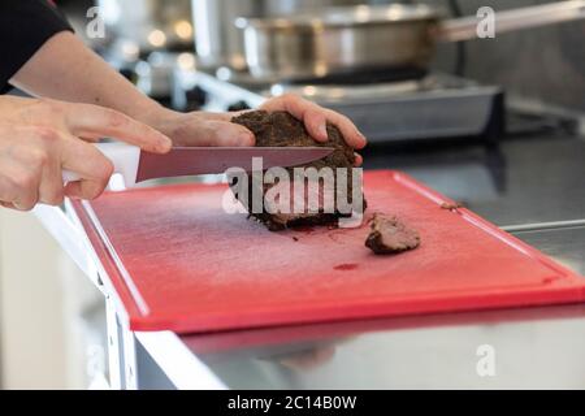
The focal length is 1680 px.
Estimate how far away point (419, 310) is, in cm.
142.2
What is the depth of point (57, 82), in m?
1.92
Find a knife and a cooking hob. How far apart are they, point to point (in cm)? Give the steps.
Knife: at (198, 161), depth ≈ 167.5 cm
Cooking hob: at (367, 103), depth ≈ 208.2 cm
Difference in the image plane ≈ 20.4 cm
Depth difference = 208.2 − 167.5 = 40.7 cm
Total distance = √(difference in the image plane² + depth difference²) = √(20.4² + 40.7²) = 45.5 cm
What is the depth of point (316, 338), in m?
1.38
